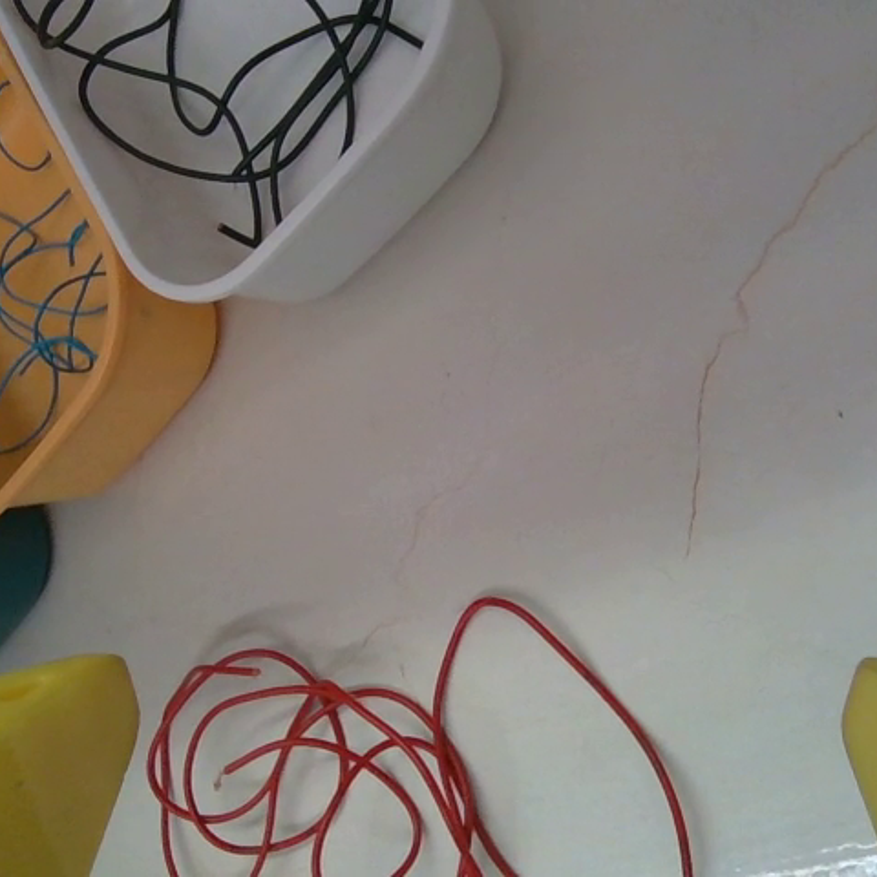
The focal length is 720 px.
**Question:** If you counted objects on each side of the photo's vertical midline, which side's count, right or left, would include the orange plastic bin at x=152, y=342?
**Answer:** Left

**Question:** Swinging the camera left or right would put the orange plastic bin at x=152, y=342 farther from the centre of view. Which is it?
**Answer:** Right

